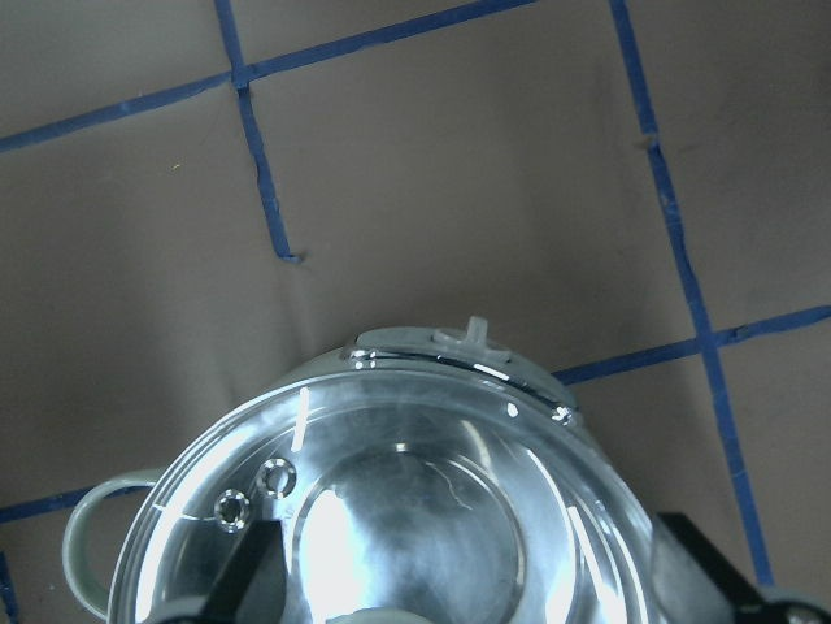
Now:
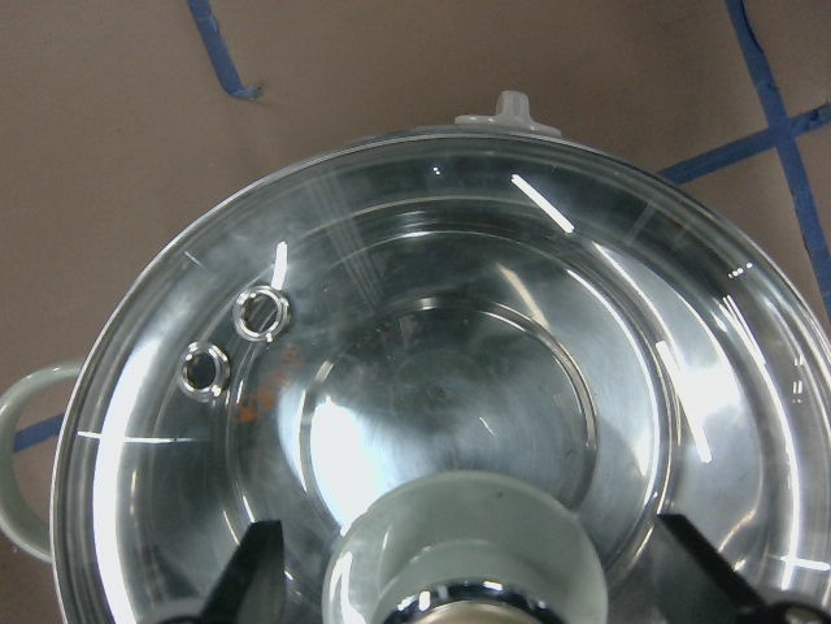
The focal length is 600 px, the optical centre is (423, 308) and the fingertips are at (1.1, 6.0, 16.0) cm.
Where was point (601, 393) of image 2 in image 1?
[532, 536]
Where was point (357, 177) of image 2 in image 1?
[352, 385]
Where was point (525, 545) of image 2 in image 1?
out of view
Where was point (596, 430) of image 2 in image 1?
[525, 566]
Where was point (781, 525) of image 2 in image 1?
out of view
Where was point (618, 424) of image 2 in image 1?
[543, 563]
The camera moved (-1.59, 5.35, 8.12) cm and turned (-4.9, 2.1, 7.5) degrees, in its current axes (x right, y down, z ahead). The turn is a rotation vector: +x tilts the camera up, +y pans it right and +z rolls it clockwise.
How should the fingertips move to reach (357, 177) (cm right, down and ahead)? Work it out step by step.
In image 1: (352, 385)
Lens distortion: small
Corrected for the turn = (352, 385) rotated by (4.9, -2.1, -7.5) degrees = (338, 344)
Parallax in y = 344 - 177 = 167 px
Pixels from centre = 344 - 308 = 36 px
Depth = (focal length * move down - pixels from centre * move ahead) / parallax = (600 * 5.35 - 36 * 8.12) / 167 = (3210 - 292.32) / 167 = 2917.68 / 167 = 17.5 cm
Right of the camera = (x - centre x) * depth / focal length = (357 - 423) * 17.5 / 600 = -1.9 cm
Down from the camera = (y - centre y) * depth / focal length = (177 - 308) * 17.5 / 600 = -3.8 cm
From the fingertips = (right, down, depth) - fingertips = (-1.9, -3.8, 17.5) - (1.1, 6.0, 16.0) = (-3.0, -9.8, 1.5) cm
Between the fingers? no
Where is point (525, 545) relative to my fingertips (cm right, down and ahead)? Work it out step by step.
In image 1: out of view, so can't triangulate
Depth by eye ≈ 14.4 cm
Right of the camera = (x - centre x) * depth / focal length = (525 - 423) * 14.4 / 600 = 2.4 cm
Down from the camera = (y - centre y) * depth / focal length = (545 - 308) * 14.4 / 600 = 5.7 cm
From the fingertips = (right, down, depth) - fingertips = (2.4, 5.7, 14.4) - (1.1, 6.0, 16.0) = (1.3, -0.3, -1.6) cm
Between the fingers? yes
